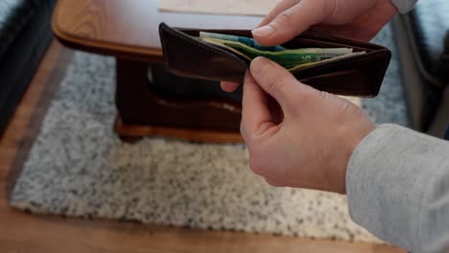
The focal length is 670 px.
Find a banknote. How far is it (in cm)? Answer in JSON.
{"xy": [283, 55], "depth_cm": 55.0}
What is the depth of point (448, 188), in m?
0.446
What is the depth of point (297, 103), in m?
0.528
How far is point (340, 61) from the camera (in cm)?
52.8
